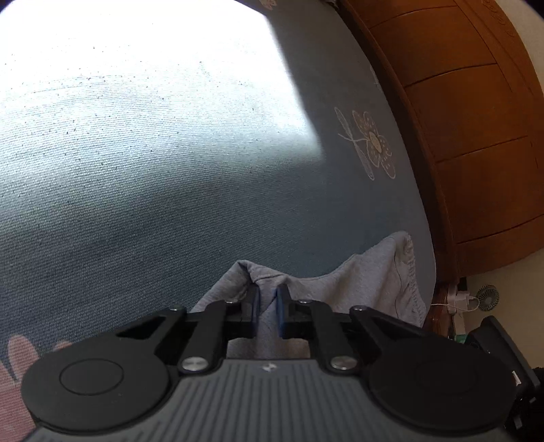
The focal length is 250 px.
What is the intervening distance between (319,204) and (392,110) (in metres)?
0.64

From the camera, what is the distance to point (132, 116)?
0.12m

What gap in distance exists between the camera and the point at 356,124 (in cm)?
38.4

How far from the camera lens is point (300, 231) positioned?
0.676 ft

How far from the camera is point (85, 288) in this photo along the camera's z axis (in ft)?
0.31

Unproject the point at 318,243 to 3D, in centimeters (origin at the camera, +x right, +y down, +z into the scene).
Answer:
(4.2, 1.2, 22.0)

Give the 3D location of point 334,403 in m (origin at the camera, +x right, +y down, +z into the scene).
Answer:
(0.015, 0.039, 0.046)

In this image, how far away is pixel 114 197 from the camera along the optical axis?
0.368 ft

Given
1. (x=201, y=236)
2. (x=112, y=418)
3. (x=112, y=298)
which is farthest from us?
(x=201, y=236)

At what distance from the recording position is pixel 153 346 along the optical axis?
64 mm

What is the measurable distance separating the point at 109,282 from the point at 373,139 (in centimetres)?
47.6

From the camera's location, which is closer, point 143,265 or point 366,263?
point 143,265

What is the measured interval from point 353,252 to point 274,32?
0.987ft

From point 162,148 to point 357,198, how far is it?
0.24m

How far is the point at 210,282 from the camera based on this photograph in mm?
143

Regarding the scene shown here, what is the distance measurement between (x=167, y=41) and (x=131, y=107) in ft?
0.24

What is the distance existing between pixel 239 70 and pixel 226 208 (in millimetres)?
133

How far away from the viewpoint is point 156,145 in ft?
0.44

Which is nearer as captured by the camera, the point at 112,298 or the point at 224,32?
the point at 112,298

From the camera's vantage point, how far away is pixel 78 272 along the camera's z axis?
0.306 ft

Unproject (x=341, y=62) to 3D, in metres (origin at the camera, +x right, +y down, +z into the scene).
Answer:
(0.151, -0.352, 0.436)

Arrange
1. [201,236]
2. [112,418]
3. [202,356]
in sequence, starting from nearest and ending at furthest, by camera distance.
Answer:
[112,418] → [202,356] → [201,236]
